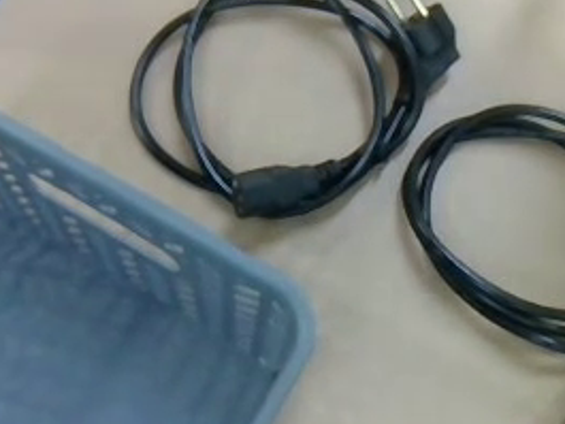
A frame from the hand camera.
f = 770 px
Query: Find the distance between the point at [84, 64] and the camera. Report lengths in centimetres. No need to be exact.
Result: The depth is 47cm.
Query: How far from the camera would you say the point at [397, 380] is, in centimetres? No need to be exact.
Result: The point at [397, 380] sits about 39cm away.
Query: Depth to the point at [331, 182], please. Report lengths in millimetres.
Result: The point at [331, 182] sits about 414mm away.
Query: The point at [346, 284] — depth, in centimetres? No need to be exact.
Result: 41cm from the camera.
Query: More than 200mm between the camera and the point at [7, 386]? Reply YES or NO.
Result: YES
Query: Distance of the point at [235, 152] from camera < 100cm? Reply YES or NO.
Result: YES
